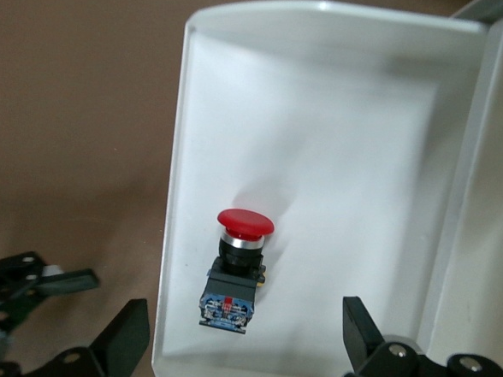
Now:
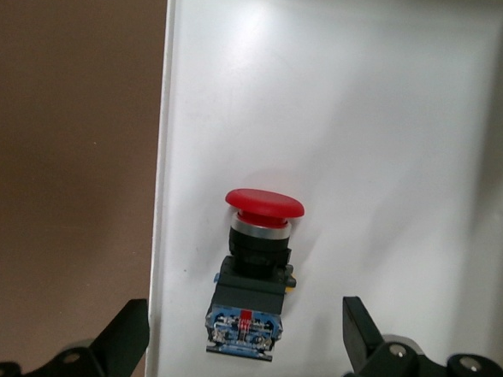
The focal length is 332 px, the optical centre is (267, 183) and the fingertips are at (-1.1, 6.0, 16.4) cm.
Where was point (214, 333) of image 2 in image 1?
[205, 312]
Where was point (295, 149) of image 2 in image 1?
[272, 179]
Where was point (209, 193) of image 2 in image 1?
[206, 209]
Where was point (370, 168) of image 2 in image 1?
[328, 197]
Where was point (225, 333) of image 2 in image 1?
[213, 312]
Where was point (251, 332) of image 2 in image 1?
[231, 313]
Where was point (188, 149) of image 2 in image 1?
[193, 176]
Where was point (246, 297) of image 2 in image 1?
[229, 288]
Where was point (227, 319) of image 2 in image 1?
[214, 302]
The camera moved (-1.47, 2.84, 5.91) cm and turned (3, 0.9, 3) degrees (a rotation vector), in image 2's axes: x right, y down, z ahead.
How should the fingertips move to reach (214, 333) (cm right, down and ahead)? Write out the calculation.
In image 1: (205, 312)
Lens distortion: small
With the camera's turn undone = (205, 312) rotated by (-3, -0.9, -3) degrees = (206, 336)
Shift in x = 206 - 214 = -8 px, too small to triangulate
Depth by eye ≈ 16.1 cm
Right of the camera = (x - centre x) · depth / focal length = (214 - 267) · 16.1 / 332 = -2.6 cm
Down from the camera = (y - centre y) · depth / focal length = (333 - 183) · 16.1 / 332 = 7.3 cm
Offset = (right, down, depth) - fingertips = (-2.6, 7.3, 16.1) - (-1.1, 6.0, 16.4) = (-1.5, 1.3, -0.3) cm
Would closing now pinch that exact spot? maybe
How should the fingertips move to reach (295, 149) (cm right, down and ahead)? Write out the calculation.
In image 1: (272, 179)
Lens distortion: small
With the camera's turn undone = (272, 179) rotated by (-3, -0.9, -3) degrees = (267, 196)
Shift in y = 196 - 149 = 47 px
Pixels from centre = 196 - 183 = 13 px
Depth = (focal length · move down - pixels from centre · move ahead) / shift = (332 · 2.84 - 13 · 5.91) / 47 = (942.88 - 76.83) / 47 = 866.05 / 47 = 18.4 cm
Right of the camera = (x - centre x) · depth / focal length = (295 - 267) · 18.4 / 332 = 1.6 cm
Down from the camera = (y - centre y) · depth / focal length = (149 - 183) · 18.4 / 332 = -1.9 cm
Offset = (right, down, depth) - fingertips = (1.6, -1.9, 18.4) - (-1.1, 6.0, 16.4) = (2.7, -7.9, 2.0) cm
Would closing now pinch that exact spot? no
